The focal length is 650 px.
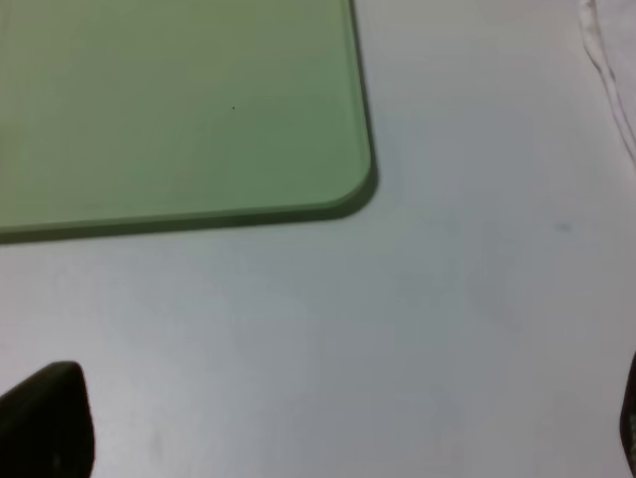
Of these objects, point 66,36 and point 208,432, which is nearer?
point 208,432

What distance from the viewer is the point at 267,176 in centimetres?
40.5

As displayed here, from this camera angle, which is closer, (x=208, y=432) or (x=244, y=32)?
(x=208, y=432)

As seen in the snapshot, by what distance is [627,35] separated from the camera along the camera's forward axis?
437 millimetres

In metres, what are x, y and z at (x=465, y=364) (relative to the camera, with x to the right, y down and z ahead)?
(0.080, 0.068, 0.355)

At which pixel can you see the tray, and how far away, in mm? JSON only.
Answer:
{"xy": [174, 96], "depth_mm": 434}

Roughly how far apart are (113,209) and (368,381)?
0.596 feet

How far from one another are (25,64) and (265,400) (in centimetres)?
28.1

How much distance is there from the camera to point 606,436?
0.101m

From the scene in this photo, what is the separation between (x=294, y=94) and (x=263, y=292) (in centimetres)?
14.1

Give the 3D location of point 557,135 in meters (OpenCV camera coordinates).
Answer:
(0.156, -0.067, 0.424)

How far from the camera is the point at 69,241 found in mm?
390

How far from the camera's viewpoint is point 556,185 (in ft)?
1.336

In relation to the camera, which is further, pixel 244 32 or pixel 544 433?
pixel 244 32

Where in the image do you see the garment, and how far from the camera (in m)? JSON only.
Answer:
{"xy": [627, 96], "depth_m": 0.421}

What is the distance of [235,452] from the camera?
0.335 m

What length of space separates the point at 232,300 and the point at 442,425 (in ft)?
0.438

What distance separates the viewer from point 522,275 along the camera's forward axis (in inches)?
14.92

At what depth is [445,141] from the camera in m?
0.423
